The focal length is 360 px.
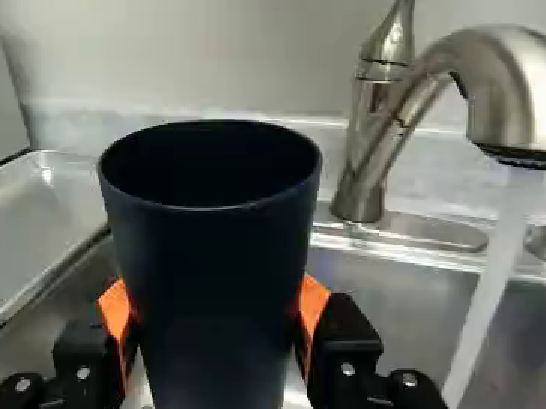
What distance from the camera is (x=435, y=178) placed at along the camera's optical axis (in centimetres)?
47.7

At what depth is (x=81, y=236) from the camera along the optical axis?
0.33m

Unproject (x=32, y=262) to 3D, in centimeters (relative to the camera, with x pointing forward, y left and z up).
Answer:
(32.2, 23.9, -5.8)

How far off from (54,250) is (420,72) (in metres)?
0.36

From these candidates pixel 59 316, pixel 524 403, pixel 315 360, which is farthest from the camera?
pixel 524 403

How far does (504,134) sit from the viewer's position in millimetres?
167

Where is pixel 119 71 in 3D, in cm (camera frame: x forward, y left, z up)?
(49.8, 22.3, 19.3)

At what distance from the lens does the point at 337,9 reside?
0.43m

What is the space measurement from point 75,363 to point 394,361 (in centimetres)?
38.5

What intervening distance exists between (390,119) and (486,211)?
0.24m

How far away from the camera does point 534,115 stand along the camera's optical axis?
0.16m

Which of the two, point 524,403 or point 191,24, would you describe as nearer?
point 524,403

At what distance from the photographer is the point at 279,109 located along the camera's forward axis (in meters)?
0.49

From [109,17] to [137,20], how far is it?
0.140 feet

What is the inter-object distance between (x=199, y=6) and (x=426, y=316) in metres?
0.44

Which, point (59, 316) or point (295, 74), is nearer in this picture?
point (59, 316)

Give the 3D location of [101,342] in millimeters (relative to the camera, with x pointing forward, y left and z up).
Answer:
(117, 60, -49)

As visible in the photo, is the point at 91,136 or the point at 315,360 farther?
the point at 91,136

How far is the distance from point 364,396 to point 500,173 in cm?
42.2

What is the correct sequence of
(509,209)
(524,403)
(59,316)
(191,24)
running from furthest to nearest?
1. (191,24)
2. (524,403)
3. (59,316)
4. (509,209)

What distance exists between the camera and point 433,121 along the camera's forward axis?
469 millimetres

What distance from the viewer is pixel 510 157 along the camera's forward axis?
16.7 centimetres

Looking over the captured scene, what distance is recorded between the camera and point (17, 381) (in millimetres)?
107
